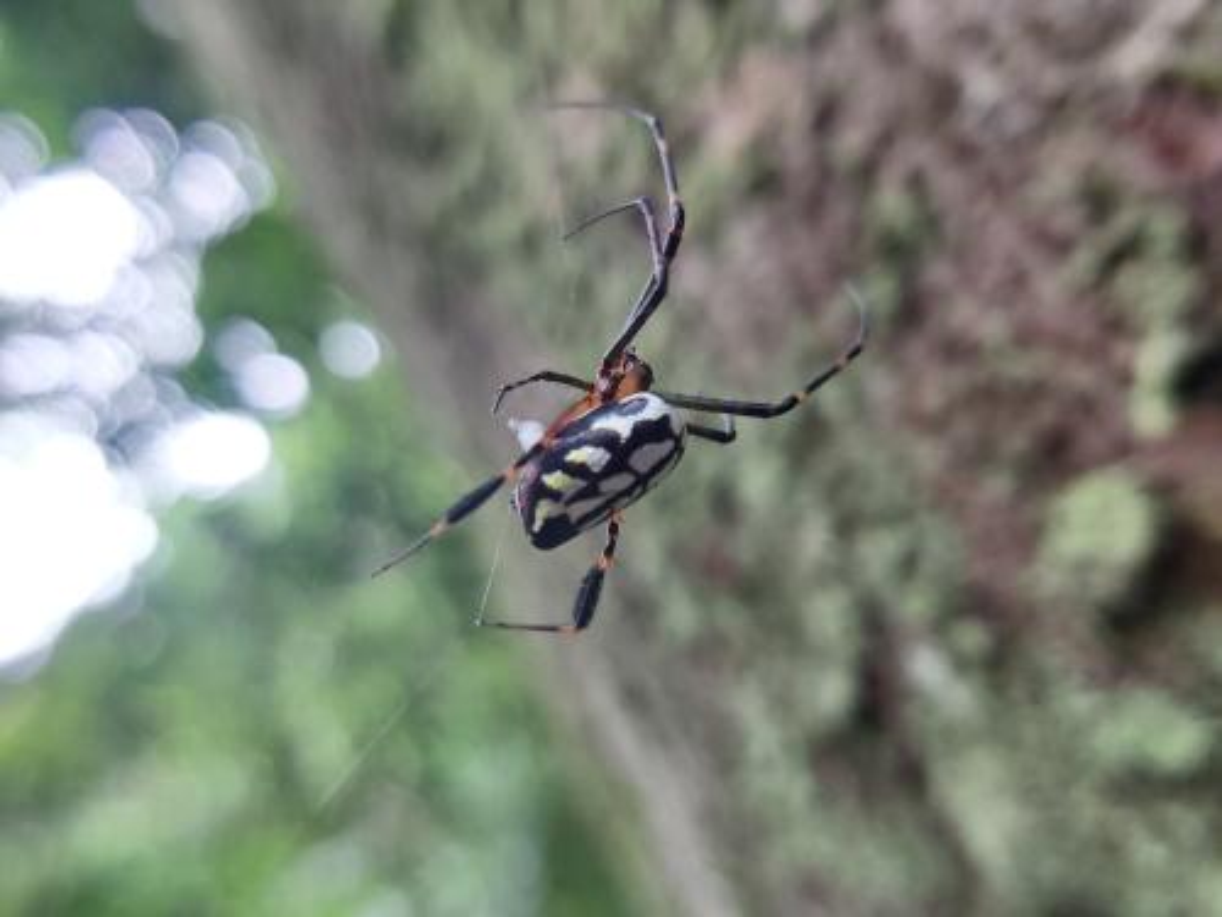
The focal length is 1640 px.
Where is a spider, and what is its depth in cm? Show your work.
Location: (614, 416)
Opposite edges: (507, 627), (673, 162)
Apparent size = √((673 - 507)² + (627 - 162)²) = 494 px
Actual size ≈ 2.4 cm
Distance = focal length · actual size / apparent size = 1640 · 2.4 / 494 = 8.0 cm
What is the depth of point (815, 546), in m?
0.103
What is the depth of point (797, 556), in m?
0.105
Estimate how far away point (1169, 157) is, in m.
0.079
